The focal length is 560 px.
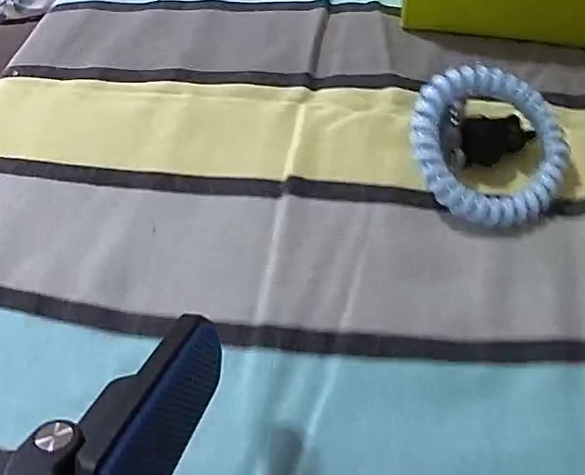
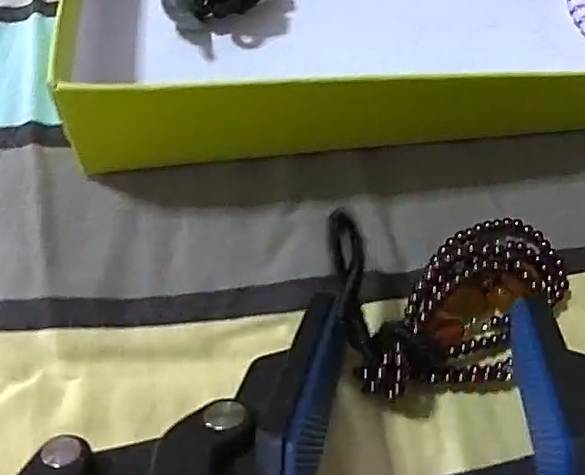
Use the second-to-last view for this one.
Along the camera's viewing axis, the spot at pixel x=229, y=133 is 199 millimeters out.
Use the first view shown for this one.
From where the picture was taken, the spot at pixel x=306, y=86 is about 208 millimeters away.
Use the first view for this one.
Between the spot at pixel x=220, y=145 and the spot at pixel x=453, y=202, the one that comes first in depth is the spot at pixel x=453, y=202.
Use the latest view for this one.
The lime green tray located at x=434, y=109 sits 135 millimeters from the camera.
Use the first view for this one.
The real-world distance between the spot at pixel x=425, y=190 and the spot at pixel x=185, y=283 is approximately 81 millimeters.
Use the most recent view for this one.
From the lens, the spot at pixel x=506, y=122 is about 146 millimeters away.
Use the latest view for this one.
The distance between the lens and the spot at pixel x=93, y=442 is 115 millimeters.
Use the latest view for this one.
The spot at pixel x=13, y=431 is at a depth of 114 millimeters.
